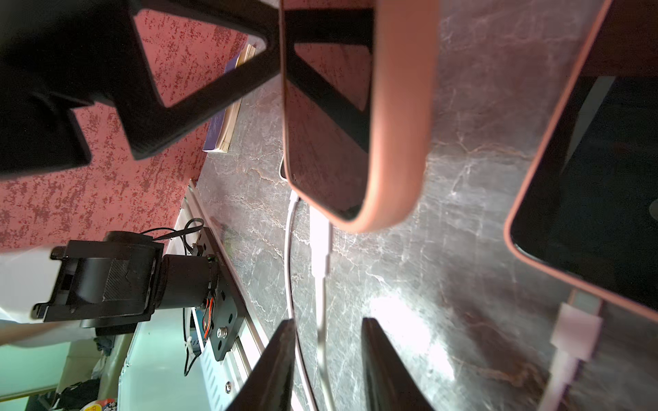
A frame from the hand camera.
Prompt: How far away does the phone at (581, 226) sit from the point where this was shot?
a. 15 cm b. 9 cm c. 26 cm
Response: b. 9 cm

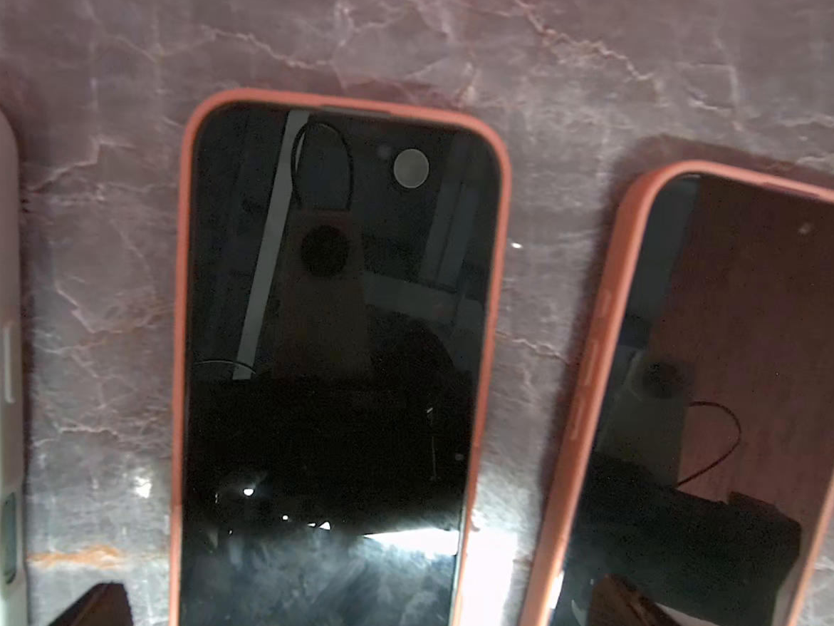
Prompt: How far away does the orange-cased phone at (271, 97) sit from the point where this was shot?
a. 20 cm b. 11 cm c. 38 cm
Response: b. 11 cm

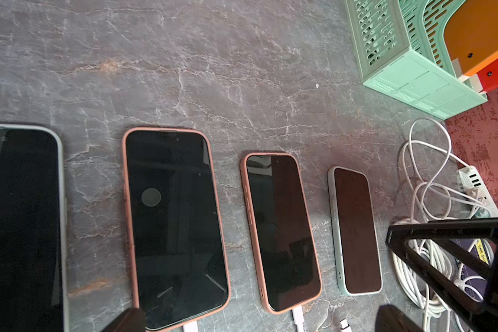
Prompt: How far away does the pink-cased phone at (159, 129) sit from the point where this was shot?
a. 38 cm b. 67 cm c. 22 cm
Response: c. 22 cm

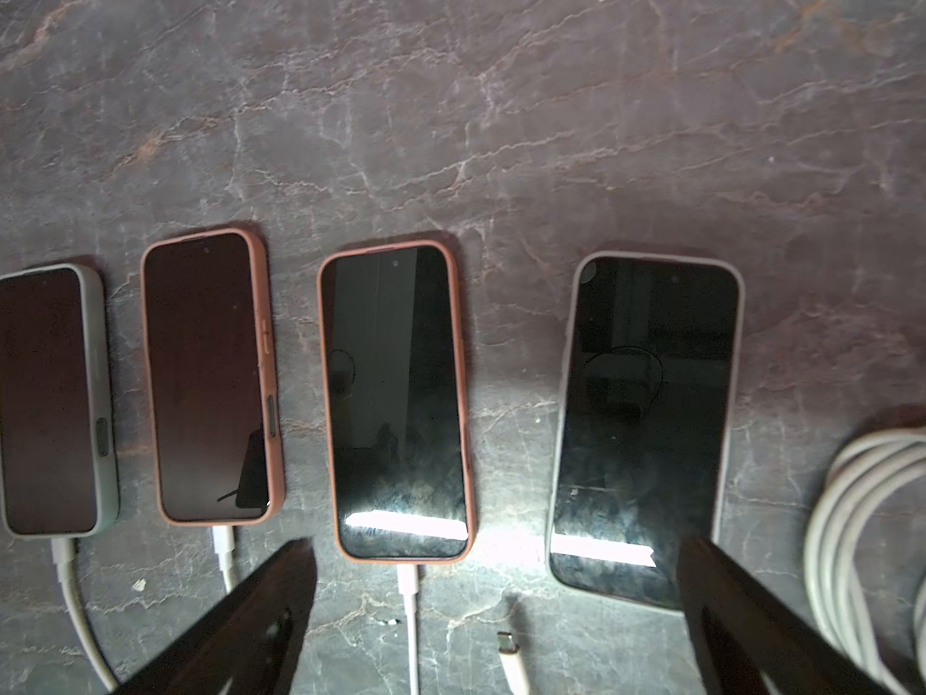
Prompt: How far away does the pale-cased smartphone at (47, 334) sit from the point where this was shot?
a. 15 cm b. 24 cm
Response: b. 24 cm

